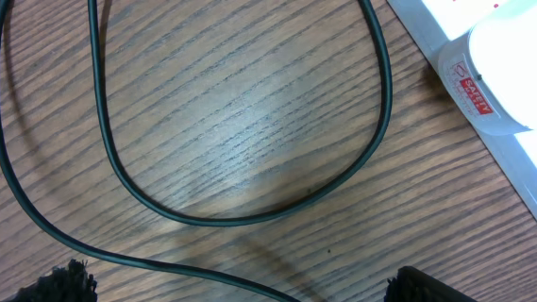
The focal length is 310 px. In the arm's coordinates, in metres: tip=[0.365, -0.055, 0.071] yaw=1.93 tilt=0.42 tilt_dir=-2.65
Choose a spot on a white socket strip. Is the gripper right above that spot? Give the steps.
White socket strip: at (525, 160)
Spot straight below the gripper: (255, 227)
Gap right in the image ≈ 0.130 m
Gap up in the image ≈ 0.039 m
Image right, in the arm's axes = (cos(yaw), sin(yaw)) = (cos(1.93), sin(1.93)) = (-0.352, 0.936)
Image up, in the arm's axes = (-sin(yaw), cos(yaw)) = (-0.936, -0.352)
Move = gap right · image right + gap up · image up = 0.130 · (-0.352, 0.936) + 0.039 · (-0.936, -0.352) = (-0.082, 0.108) m
New position = tip + move = (0.365, -0.055) + (-0.082, 0.108) = (0.283, 0.053) m
Distance to move = √((-0.082)² + 0.108²) = 0.136 m
Lined up (within 0.02 m)? 0.136 ≥ 0.02, so no
